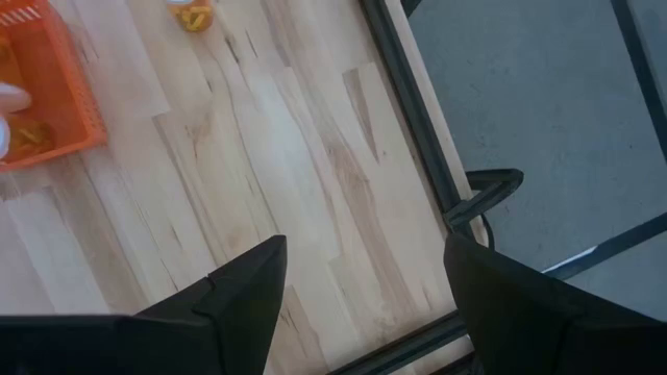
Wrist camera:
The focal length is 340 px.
Question: Should the hand be moved left or right to match up with the basket near [64, 107]?
Answer: left

Question: Given the gripper's current pointing direction, how far ahead of the fingertips is the basket near [64, 107]?
Answer: 9.3 in

Question: From the end effector's own viewpoint, up or down to point at the basket near [64, 107]?
Answer: up

